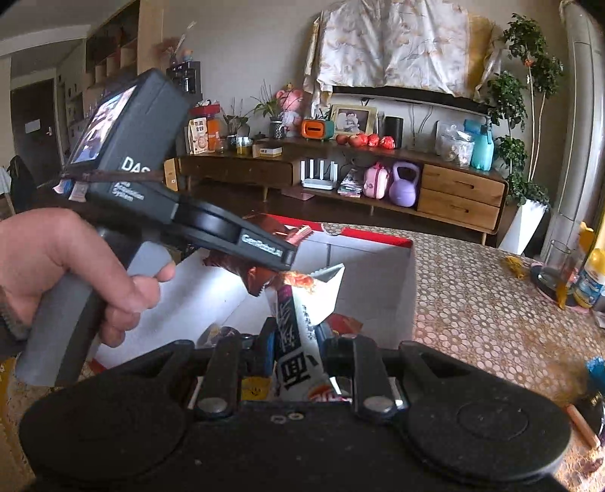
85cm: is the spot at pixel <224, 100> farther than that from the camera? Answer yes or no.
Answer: yes
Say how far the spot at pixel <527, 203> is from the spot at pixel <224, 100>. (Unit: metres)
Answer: About 2.339m apart.
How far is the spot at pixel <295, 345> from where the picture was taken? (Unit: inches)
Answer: The camera is 4.2in from the spot at pixel <295, 345>.
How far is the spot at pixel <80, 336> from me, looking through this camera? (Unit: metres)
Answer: It's about 0.112m away.
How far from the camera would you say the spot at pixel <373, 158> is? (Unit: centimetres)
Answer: It's roughly 163.3cm from the lens.
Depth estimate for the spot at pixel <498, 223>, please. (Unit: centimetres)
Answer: The depth is 129.5cm.
